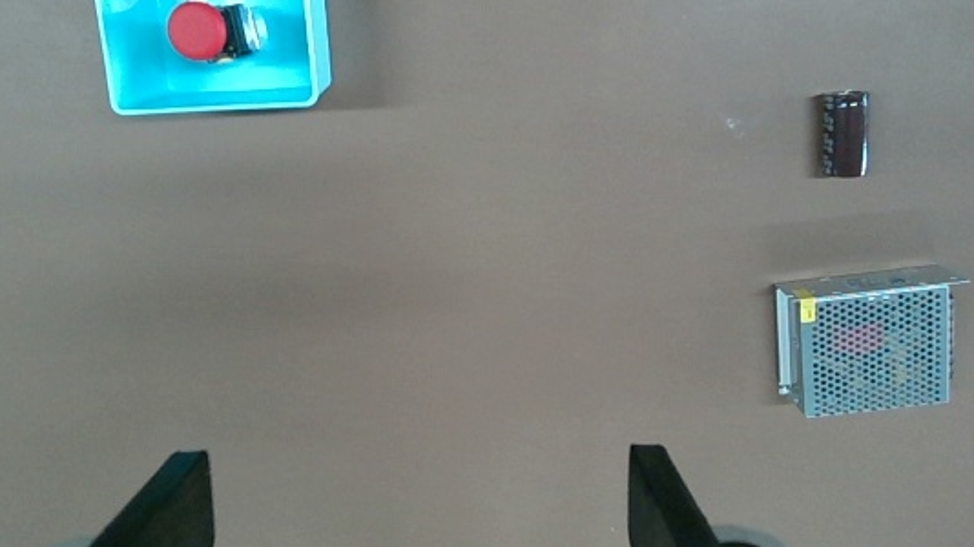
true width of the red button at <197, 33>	37 mm
